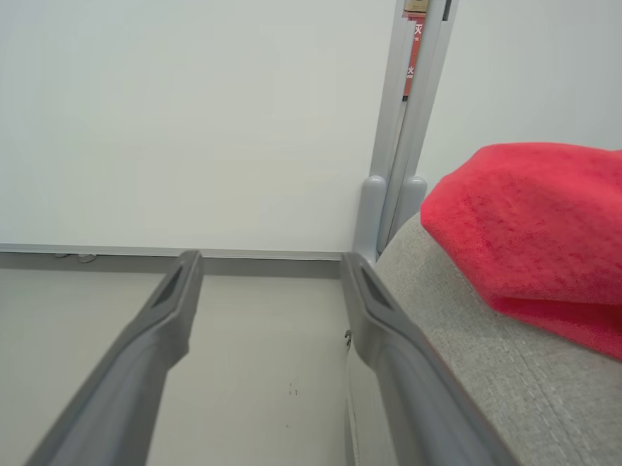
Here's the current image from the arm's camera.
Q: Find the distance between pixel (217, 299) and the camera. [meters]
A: 0.646 meters
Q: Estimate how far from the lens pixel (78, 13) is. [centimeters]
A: 43.6 centimeters
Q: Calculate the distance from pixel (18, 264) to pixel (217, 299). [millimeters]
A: 474 millimeters
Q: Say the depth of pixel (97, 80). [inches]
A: 19.0 inches
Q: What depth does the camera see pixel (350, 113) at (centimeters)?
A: 54.6 centimeters
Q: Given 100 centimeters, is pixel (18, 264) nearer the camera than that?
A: Yes
